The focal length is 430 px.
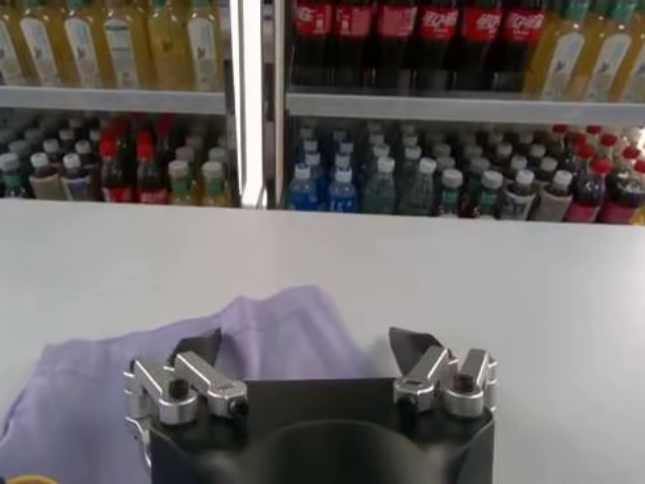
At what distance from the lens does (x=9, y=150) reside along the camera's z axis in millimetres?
930

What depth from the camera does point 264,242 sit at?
0.286 m

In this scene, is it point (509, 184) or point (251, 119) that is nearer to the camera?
point (251, 119)

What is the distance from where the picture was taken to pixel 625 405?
8.07 inches

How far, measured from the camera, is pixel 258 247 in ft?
0.923

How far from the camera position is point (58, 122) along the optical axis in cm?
102.0

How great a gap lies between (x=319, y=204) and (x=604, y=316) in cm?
70.3

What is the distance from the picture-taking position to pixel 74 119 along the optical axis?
3.370 ft

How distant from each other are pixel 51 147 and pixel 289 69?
22.00 inches

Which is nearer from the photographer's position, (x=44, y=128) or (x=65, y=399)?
(x=65, y=399)

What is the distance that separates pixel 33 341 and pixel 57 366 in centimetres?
2.4

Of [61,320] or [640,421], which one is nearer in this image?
[640,421]

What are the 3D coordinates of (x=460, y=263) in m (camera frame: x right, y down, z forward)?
(0.088, 0.014, 0.283)

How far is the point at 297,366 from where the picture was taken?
0.207 meters

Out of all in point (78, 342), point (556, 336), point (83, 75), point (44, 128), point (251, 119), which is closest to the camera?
point (78, 342)

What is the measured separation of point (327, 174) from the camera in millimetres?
947

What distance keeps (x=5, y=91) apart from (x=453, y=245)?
857mm

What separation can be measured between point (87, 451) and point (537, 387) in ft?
0.658

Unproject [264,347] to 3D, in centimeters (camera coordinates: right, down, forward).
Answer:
(-2.9, 5.3, 21.5)

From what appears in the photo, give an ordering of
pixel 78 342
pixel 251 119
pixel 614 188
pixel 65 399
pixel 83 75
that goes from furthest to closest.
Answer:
pixel 614 188 > pixel 83 75 > pixel 251 119 > pixel 78 342 > pixel 65 399

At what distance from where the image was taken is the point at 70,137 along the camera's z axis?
0.948 m

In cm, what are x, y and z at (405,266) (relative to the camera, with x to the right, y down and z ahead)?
(5.2, 1.5, 27.6)

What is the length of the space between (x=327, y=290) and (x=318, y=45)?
61.7cm
